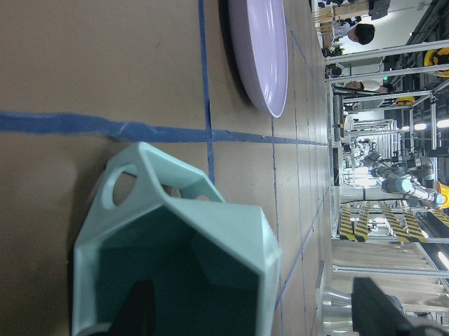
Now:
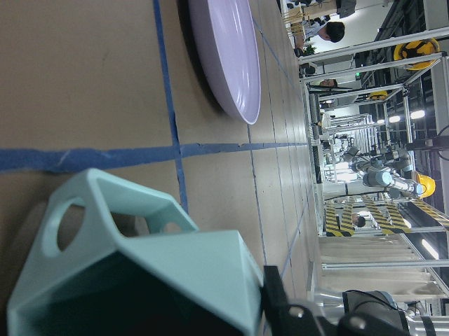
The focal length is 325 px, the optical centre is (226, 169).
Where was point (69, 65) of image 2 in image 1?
[131, 51]
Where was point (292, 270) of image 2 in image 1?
[303, 265]
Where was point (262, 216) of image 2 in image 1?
[278, 207]
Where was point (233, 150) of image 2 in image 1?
[257, 141]
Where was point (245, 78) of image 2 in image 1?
[274, 74]
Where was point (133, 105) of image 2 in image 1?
[177, 90]
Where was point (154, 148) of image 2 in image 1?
[191, 130]
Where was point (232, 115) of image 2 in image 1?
[259, 108]
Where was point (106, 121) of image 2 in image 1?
[155, 101]
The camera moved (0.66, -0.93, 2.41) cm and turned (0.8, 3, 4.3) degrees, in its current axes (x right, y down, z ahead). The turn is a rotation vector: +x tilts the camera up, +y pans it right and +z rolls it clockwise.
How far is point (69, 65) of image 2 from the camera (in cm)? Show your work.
Match in image 1: (131, 51)
Lens distortion: small
With the camera's turn undone = (131, 51) rotated by (-0.8, -3, -4.3) degrees = (104, 62)
Parallax in x = 104 − 69 = 35 px
Pixels from centre = 104 − 226 = -122 px
Depth = (focal length × move right − pixels from centre × move ahead) ÷ parallax = (325 × 0.66 − (-122) × 2.41) ÷ 35 = (214.5 − (-294.02)) ÷ 35 = 508.52 ÷ 35 = 14.5 cm
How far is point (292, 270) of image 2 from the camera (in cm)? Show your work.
Match in image 1: (303, 265)
Lens distortion: small
With the camera's turn undone = (303, 265) rotated by (-0.8, -3, -4.3) degrees = (293, 263)
Parallax in y = 263 − 270 = -7 px, too small to triangulate
Depth by eye ≈ 72.4 cm
